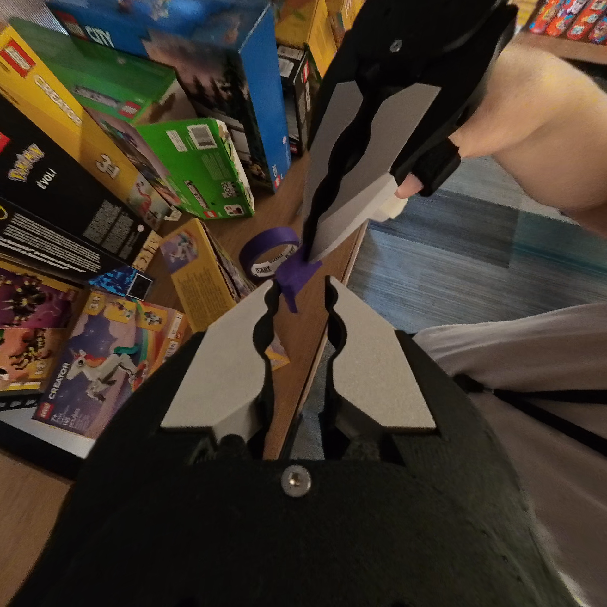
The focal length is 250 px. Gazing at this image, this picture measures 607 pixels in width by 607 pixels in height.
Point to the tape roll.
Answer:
(269,259)

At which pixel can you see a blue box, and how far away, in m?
(210,65), 0.292 m

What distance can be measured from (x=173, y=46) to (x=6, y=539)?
0.685 meters

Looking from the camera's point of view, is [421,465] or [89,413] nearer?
[421,465]

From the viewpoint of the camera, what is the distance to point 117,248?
14.48 inches

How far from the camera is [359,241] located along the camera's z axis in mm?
437

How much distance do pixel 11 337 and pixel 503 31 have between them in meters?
0.561

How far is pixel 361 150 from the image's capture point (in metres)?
0.154

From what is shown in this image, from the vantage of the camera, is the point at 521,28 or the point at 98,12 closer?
the point at 98,12

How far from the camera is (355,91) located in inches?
5.56

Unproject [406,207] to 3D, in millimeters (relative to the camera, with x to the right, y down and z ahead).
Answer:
(708, -662, 1751)

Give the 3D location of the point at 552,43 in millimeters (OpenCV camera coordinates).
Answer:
(1837, -1922, 1882)

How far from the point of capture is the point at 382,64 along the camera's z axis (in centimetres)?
13.4

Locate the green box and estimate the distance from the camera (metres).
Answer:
[203, 170], 0.359 metres

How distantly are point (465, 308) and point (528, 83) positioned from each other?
5.414ft

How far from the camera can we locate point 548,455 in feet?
0.748

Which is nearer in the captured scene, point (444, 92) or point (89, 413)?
point (444, 92)

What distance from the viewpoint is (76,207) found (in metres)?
0.299

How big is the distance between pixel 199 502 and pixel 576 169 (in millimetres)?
338

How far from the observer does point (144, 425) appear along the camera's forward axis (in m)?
0.064
